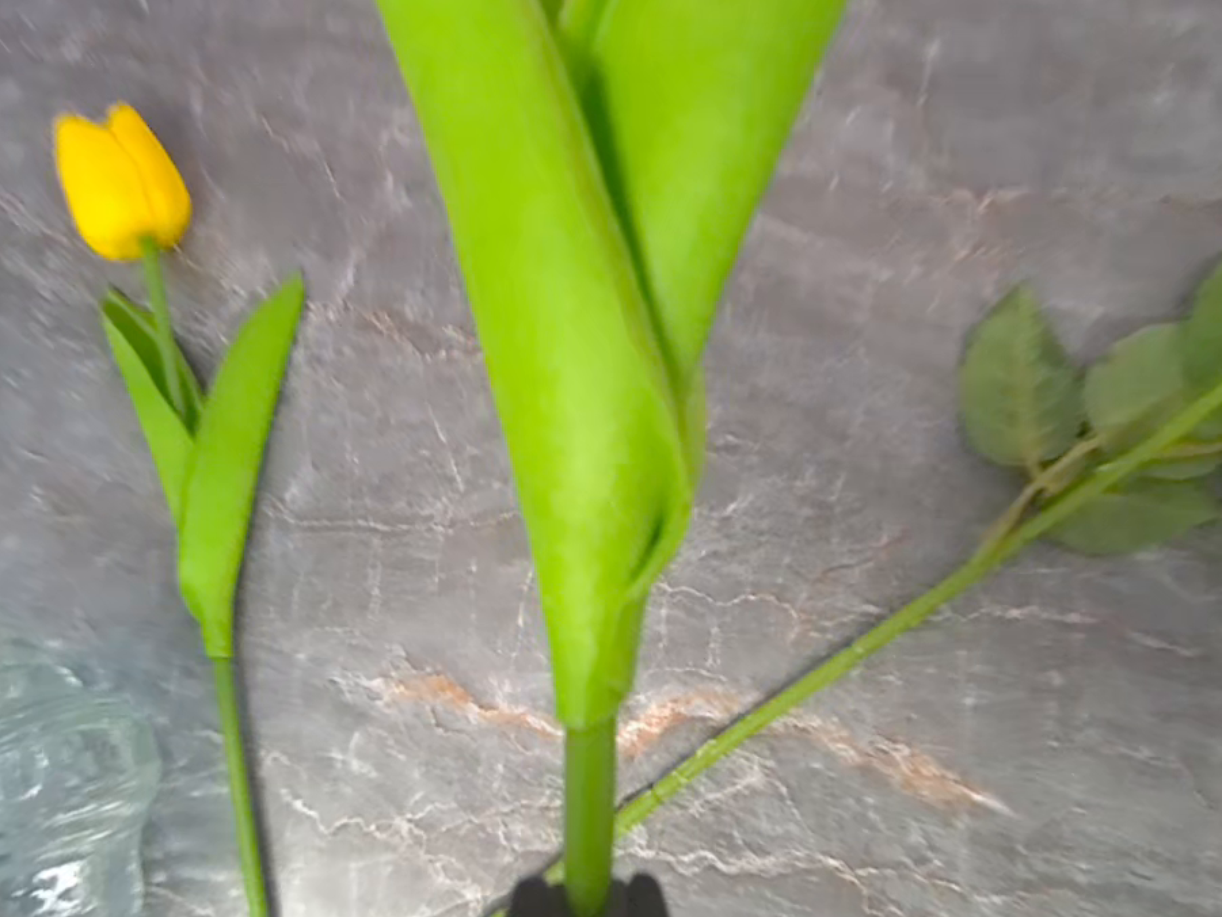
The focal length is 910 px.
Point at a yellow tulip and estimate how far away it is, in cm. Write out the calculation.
Position in the image: (121, 182)
Edge pixels: (67, 200), (172, 164)
Apparent span = sqrt((172 - 67)^2 + (200 - 164)^2) = 111 px
Physical span: about 3.3 cm
Distance = focal length * physical span / apparent span = 910 * 3.3 / 111 = 27.1 cm
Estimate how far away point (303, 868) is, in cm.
26.2
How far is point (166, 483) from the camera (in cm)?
28.0
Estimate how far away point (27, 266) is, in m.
0.312
